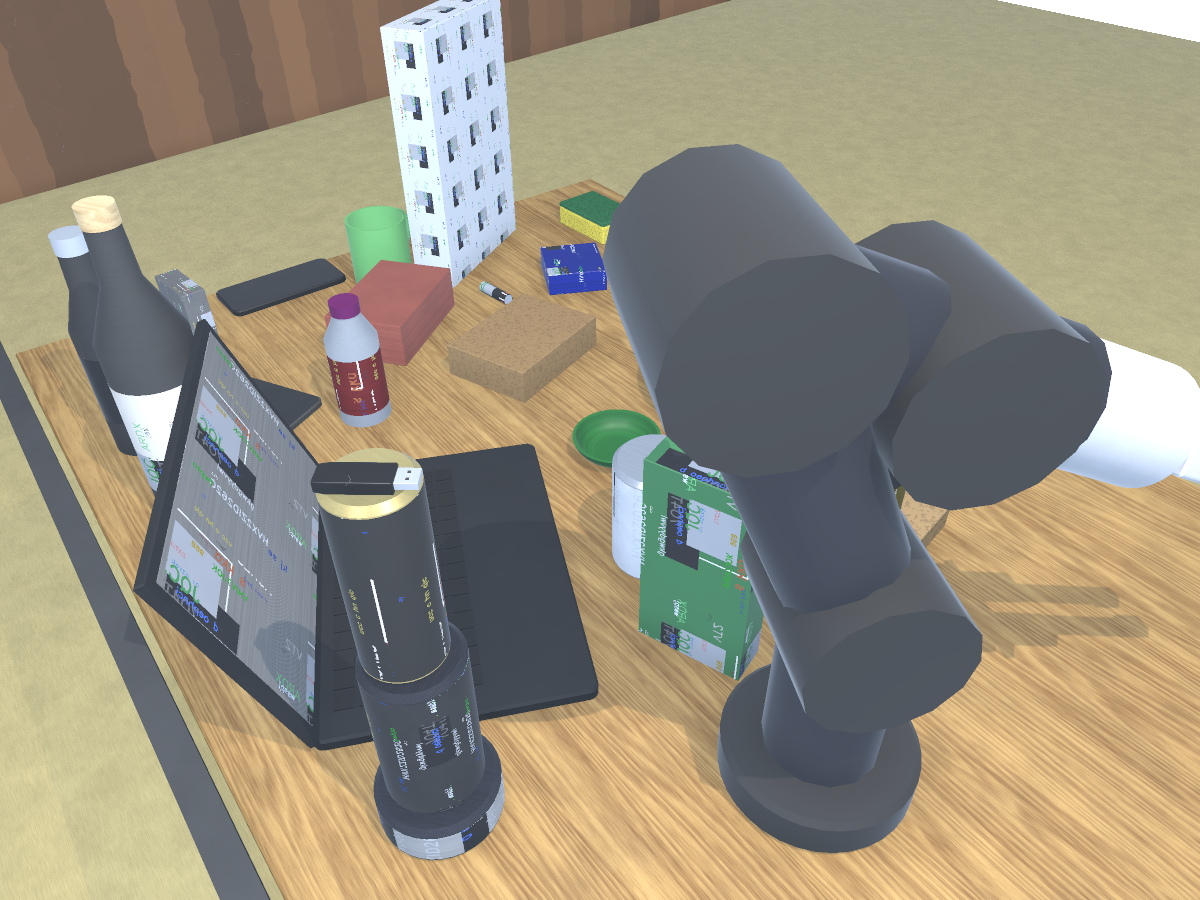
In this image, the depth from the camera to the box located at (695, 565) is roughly 66.4 centimeters.
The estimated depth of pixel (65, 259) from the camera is 81.4 centimeters.
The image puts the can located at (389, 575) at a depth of 46.1 centimeters.
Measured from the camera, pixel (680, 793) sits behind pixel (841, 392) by 26.4 centimeters.
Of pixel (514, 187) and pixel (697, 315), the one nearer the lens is pixel (697, 315).
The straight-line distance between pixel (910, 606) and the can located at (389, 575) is 26.8 centimeters.
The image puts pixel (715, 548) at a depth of 64.2 centimeters.
